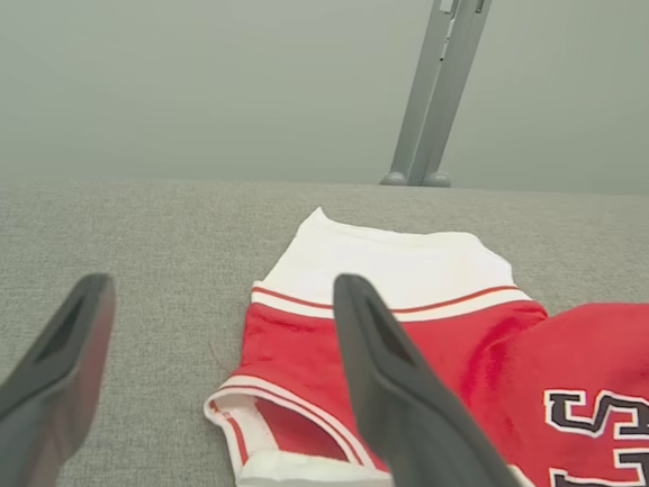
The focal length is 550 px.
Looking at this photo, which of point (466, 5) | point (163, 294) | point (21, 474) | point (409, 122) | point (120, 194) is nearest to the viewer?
point (21, 474)

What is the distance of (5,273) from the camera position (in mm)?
300

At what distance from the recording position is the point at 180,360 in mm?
267

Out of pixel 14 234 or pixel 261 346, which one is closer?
pixel 261 346

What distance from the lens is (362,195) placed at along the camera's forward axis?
487 mm

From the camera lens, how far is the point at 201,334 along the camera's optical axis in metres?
0.285

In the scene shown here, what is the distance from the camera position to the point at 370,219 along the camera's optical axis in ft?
1.441

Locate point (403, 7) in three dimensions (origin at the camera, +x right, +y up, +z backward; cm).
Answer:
(9.7, 30.1, -74.3)

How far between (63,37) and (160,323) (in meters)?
0.522

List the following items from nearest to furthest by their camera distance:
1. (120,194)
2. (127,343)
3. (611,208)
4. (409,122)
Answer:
(127,343), (120,194), (611,208), (409,122)

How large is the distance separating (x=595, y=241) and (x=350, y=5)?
433 millimetres

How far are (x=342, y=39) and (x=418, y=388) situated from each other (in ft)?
2.364

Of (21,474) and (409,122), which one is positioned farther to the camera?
(409,122)

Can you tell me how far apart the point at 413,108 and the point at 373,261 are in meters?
0.513

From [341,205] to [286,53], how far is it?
35.5cm

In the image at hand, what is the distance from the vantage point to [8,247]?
0.322m

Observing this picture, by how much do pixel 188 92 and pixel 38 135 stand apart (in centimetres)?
21.4

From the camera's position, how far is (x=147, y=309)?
0.295 m

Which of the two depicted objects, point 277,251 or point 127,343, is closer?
point 127,343

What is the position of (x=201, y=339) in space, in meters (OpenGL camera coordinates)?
(-0.064, -0.051, -0.284)

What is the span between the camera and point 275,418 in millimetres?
244

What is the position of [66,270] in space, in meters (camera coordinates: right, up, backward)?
(-0.155, -0.016, -0.313)

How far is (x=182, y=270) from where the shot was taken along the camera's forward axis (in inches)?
13.07
